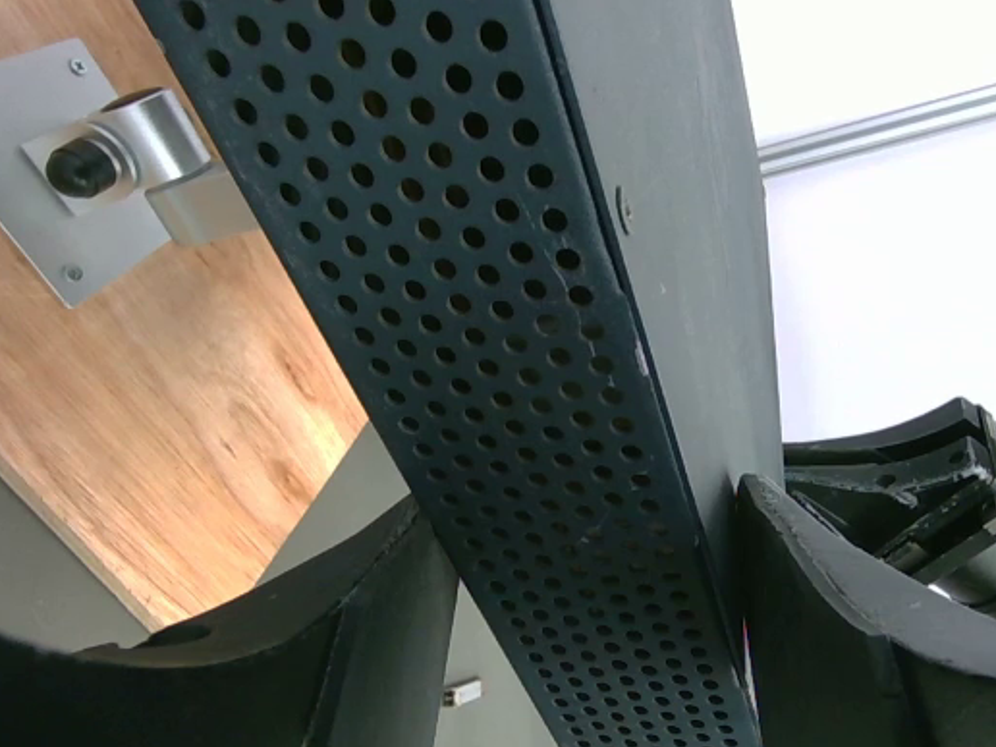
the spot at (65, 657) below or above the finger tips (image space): below
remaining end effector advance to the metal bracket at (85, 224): 8.1 in
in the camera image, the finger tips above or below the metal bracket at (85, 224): below
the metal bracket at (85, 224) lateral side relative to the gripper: left
